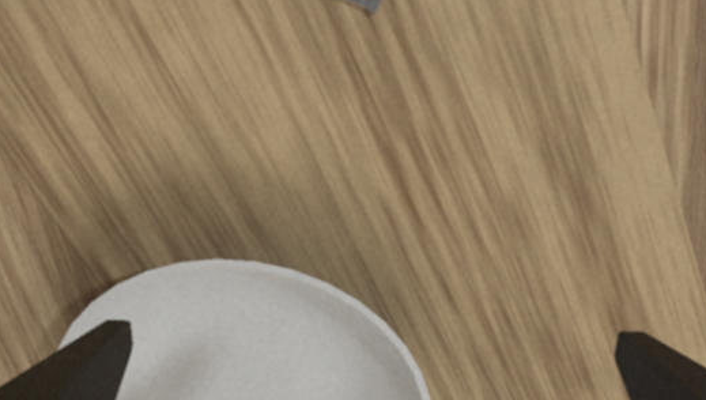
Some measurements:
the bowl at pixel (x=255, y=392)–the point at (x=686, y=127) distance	206mm
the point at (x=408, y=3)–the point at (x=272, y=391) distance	176mm
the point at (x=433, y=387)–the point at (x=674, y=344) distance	102mm
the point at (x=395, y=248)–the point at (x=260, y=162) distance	64mm
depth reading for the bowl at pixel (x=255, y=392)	305mm
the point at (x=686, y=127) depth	250mm
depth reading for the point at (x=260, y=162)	261mm
